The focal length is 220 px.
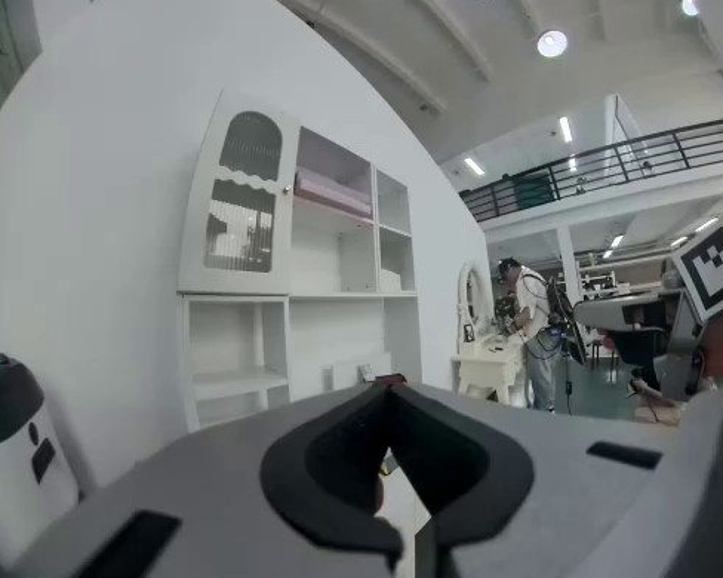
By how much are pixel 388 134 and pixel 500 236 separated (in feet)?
11.820

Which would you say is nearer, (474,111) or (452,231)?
(452,231)

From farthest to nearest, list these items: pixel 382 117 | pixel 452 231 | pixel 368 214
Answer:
pixel 452 231 > pixel 382 117 > pixel 368 214

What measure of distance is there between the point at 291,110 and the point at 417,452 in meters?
1.418

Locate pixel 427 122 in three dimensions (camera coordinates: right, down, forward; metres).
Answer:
(1.525, -4.093, 4.477)

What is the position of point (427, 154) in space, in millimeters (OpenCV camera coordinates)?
(622, -1317, 1901)

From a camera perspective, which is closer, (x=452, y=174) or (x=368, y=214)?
(x=368, y=214)

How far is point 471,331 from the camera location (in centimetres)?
180.9

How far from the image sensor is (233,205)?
55.5 cm

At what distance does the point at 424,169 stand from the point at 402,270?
1.208 metres

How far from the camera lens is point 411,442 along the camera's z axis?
0.282 ft

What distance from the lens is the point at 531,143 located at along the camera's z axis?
3622 mm

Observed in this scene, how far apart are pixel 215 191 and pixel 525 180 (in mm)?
5259

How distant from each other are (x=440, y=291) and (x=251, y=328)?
138.1cm

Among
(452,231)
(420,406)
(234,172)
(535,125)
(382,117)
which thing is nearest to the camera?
(420,406)

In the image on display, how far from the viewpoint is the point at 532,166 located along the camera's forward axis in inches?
147.83

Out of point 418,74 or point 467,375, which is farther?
point 418,74

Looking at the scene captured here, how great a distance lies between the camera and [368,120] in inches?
54.26

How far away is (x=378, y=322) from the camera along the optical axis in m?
1.263

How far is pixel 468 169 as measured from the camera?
468.4cm

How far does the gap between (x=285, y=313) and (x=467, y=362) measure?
1.545 m

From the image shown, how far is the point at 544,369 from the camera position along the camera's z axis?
1654mm

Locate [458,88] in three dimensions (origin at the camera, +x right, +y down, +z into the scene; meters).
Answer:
(2.041, -4.485, 3.576)
